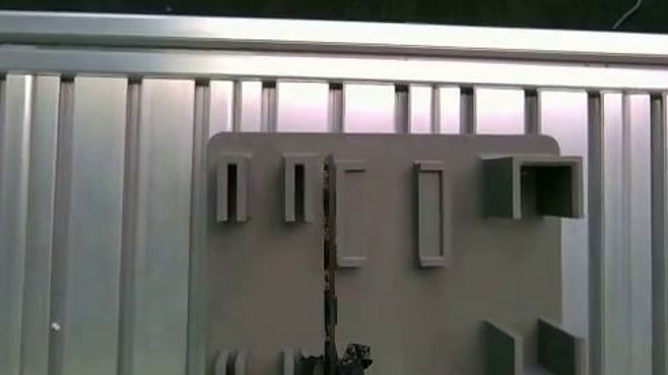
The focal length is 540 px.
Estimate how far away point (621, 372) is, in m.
0.32
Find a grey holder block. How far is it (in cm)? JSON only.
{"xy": [536, 185], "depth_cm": 31.5}
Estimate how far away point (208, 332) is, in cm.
30.5
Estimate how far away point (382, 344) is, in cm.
30.8
